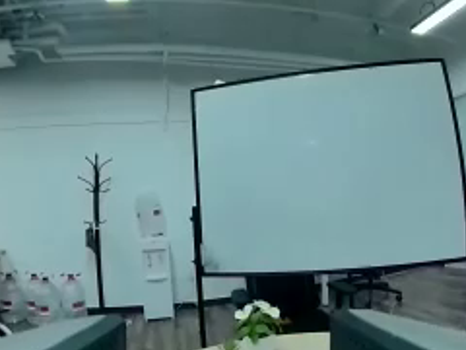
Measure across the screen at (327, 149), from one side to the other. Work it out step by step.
Physical size ≈ 88.9 cm
Edge pixels: (322, 71), (335, 273)
Size in pixels = √((335 - 322)² + (273 - 71)²) = 202 px
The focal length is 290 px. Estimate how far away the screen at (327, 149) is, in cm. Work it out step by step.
Depth = focal length · physical size / size in pixels = 290 · 88.9 / 202 = 127.6 cm
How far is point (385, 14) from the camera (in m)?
3.427
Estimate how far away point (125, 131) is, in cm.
315.8
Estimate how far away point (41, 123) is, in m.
3.001
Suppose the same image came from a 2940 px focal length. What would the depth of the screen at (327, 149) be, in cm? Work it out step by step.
Depth = focal length · physical size / size in pixels = 2940 · 88.9 / 202 = 1293.9 cm
